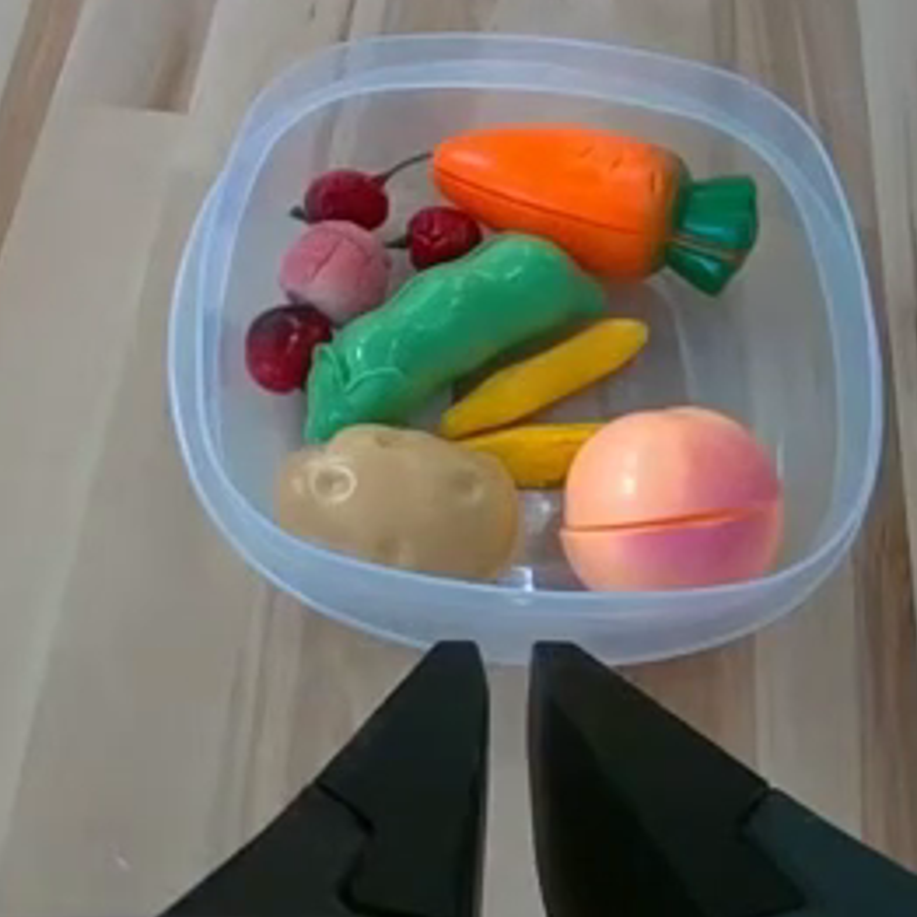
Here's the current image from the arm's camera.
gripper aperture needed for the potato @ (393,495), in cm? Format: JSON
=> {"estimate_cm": 3.2}
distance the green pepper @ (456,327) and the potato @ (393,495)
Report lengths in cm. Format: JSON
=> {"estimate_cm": 5.2}
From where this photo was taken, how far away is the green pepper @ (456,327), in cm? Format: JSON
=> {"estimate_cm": 29.5}
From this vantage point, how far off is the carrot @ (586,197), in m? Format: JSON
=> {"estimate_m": 0.305}
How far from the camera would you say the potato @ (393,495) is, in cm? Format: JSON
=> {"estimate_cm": 27.1}
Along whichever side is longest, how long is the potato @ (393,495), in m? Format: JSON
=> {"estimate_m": 0.060}
